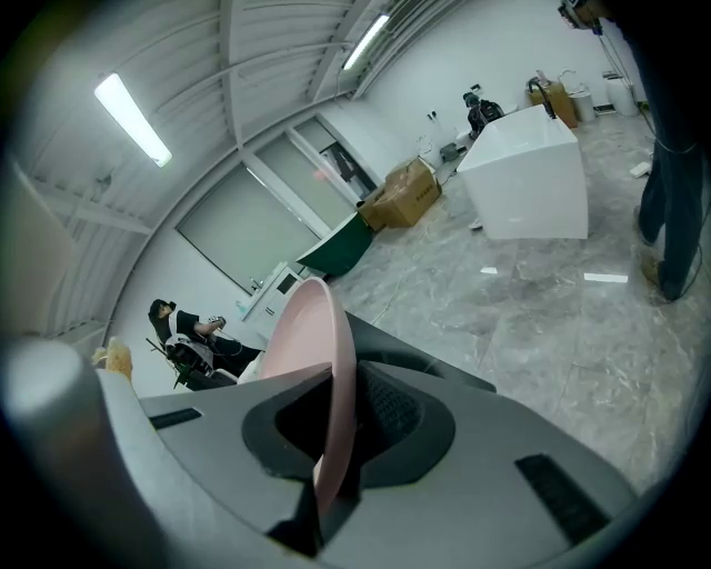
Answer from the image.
[request] What's the z-distance of the spot at 259,295 from the camera? Give it in m.
[reply] 2.04m.
[request] Taking 5m as the threshold, is the spot at 367,223 beyond it from the camera?
[reply] No.
[request] From the camera, how far is the spot at 482,191? Give it in m.
[reply] 0.85m.
[request] depth check: the spot at 336,163 vs the spot at 226,275, which is farther
[reply] The spot at 336,163.
[request] the depth at the spot at 397,181? Give it in m.
[reply] 2.03m.
